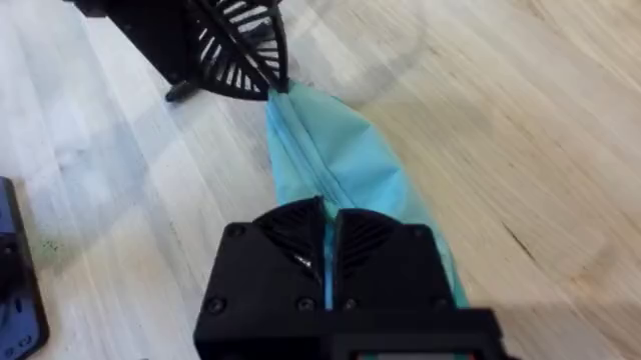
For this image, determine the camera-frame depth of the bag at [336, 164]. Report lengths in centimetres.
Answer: The camera is 23.9 cm from the bag at [336, 164].
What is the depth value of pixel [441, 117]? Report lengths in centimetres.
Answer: 30.4 cm from the camera.
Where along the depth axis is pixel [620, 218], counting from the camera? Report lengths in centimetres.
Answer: Close to 24.9 cm.
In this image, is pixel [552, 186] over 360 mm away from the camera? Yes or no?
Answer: no
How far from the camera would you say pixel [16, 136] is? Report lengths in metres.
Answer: Close to 0.430 m.
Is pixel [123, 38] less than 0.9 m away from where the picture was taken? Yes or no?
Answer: yes
